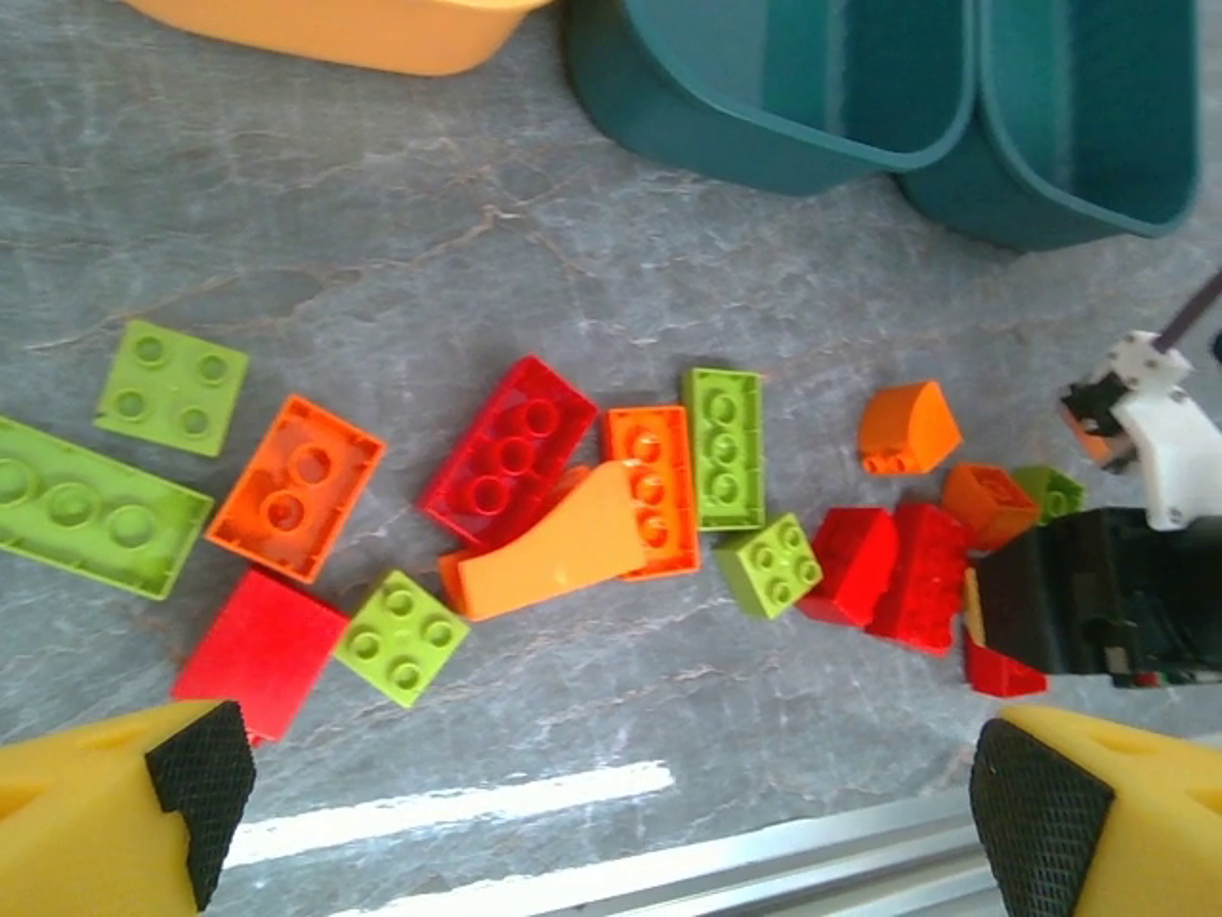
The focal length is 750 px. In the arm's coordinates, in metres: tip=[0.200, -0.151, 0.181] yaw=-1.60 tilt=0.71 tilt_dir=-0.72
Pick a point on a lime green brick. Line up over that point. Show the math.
Lime green brick: at (401, 639)
Where the gripper would land: (376, 612)
Offset right in the image ~ 0.007 m
Offset up in the image ~ -0.009 m
Image right, in the arm's axes = (cos(yaw), sin(yaw)) = (cos(-1.60), sin(-1.60)) = (-0.029, -1.000)
Image up, in the arm's axes = (-sin(yaw), cos(yaw)) = (1.000, -0.029)
Move = offset right * image right + offset up * image up = 0.007 * (-0.029, -1.000) + (-0.009) * (1.000, -0.029) = (-0.009, -0.007) m
Goal = tip + move = (0.200, -0.151) + (-0.009, -0.007) = (0.191, -0.158) m
Length of the move = sqrt((-0.009)**2 + (-0.007)**2) = 0.011 m
Already lined up (within 0.02 m)? 0.011 < 0.02, so yes
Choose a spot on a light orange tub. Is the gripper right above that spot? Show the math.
Light orange tub: at (405, 37)
Where the gripper would land: (376, 612)
Offset right in the image ~ 0.003 m
Offset up in the image ~ 0.176 m
Image right, in the arm's axes = (cos(yaw), sin(yaw)) = (cos(-1.60), sin(-1.60)) = (-0.029, -1.000)
Image up, in the arm's axes = (-sin(yaw), cos(yaw)) = (1.000, -0.029)
Move = offset right * image right + offset up * image up = 0.003 * (-0.029, -1.000) + 0.176 * (1.000, -0.029) = (0.176, -0.008) m
Goal = tip + move = (0.200, -0.151) + (0.176, -0.008) = (0.376, -0.159) m
Length of the move = sqrt(0.176**2 + (-0.008)**2) = 0.176 m
Lined up (within 0.02 m)? 0.176 >= 0.02, so no
